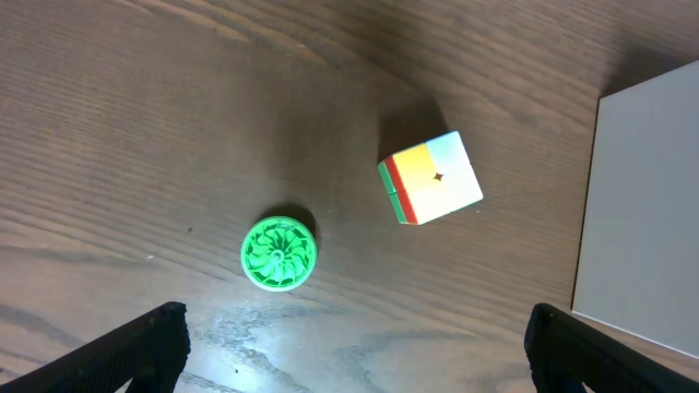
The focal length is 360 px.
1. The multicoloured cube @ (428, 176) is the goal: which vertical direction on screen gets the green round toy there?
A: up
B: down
A
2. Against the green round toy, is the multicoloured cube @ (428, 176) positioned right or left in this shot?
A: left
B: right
B
